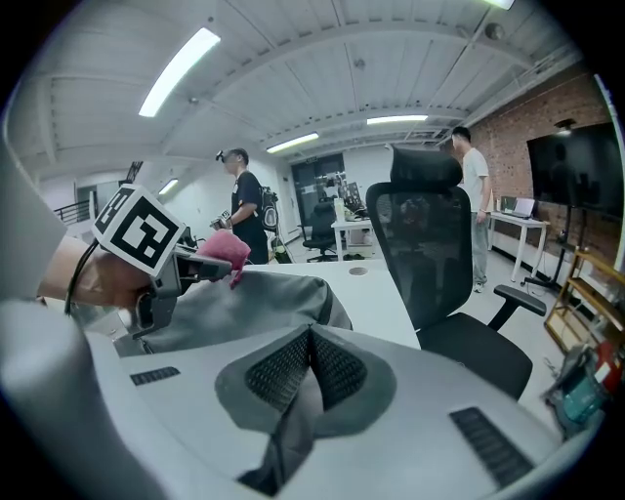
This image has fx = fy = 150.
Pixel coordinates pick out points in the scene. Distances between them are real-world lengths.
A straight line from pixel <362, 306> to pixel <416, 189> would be 42.0 centimeters long.
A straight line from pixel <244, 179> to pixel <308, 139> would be 240.4 centimeters long.
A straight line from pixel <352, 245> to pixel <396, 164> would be 227.8 centimeters long.
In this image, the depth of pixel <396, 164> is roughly 35.7 centimeters.
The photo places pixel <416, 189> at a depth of 40.7 centimeters.
